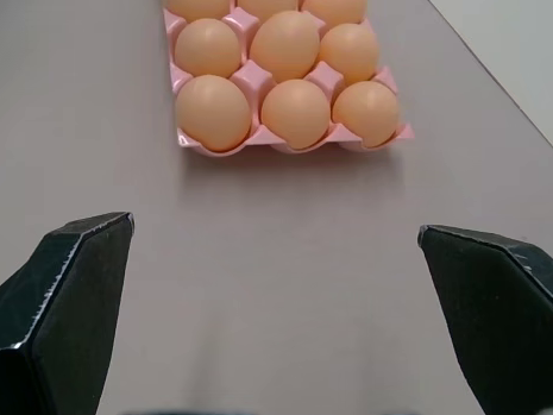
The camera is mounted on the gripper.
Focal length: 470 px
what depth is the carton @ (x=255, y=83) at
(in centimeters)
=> 27.1 centimeters
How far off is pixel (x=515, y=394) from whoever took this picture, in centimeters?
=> 7.4 centimeters
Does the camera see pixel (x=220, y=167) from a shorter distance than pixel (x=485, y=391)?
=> no
